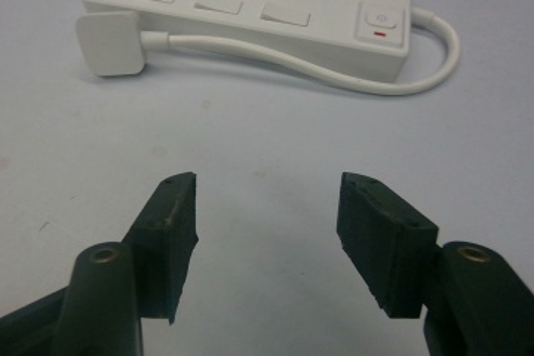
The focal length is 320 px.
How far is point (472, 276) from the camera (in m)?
0.061
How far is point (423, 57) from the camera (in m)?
0.218
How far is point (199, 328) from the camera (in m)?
0.141
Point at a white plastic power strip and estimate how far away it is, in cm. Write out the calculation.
Position in the image: (337, 40)
Opposite edges: (82, 47), (459, 47)
Span in pixels = 459 - 82 = 377 px
Real span: about 24.1 cm
Depth = focal length * real span / span in pixels = 320 * 24.1 / 377 = 20.5 cm
